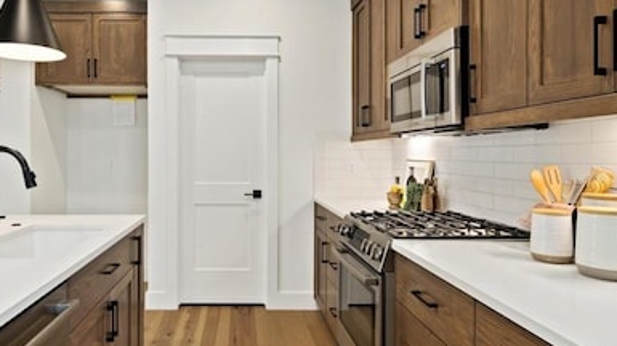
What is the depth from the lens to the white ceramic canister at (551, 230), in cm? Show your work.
Opposite edges: (552, 205), (552, 263)
Real span parallel to the image plane ≈ 17.7 cm
Span in pixels = 263 - 205 = 58 px
Focal length ≈ 490 px
Depth = focal length * real span / span in pixels = 490 * 17.7 / 58 = 149.5 cm
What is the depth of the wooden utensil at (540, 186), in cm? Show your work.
Opposite edges: (534, 169), (547, 203)
Real span parallel to the image plane ≈ 12.8 cm
Span in pixels = sqrt((547 - 534)^2 + (203 - 169)^2) = 36 px
Depth = focal length * real span / span in pixels = 490 * 12.8 / 36 = 174.2 cm
